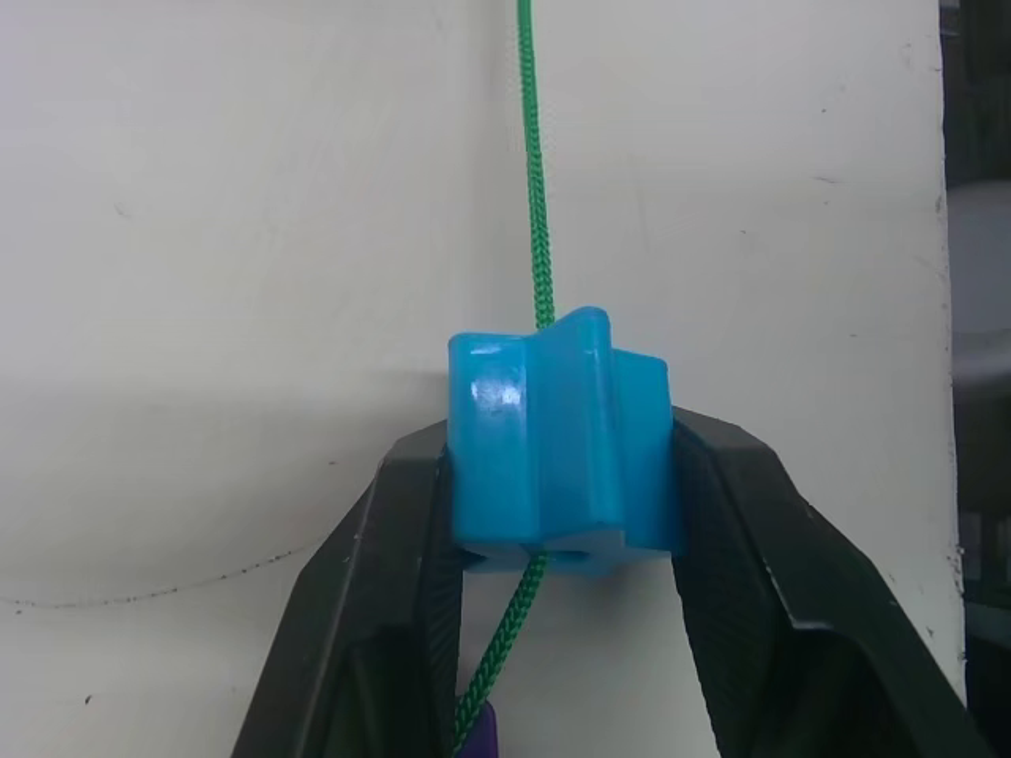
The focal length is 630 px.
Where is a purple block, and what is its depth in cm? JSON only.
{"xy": [482, 735], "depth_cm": 7.8}
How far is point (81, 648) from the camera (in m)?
0.091
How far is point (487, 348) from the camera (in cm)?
8.5
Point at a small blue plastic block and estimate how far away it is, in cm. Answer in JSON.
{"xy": [559, 417], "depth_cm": 7.9}
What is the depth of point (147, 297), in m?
0.105
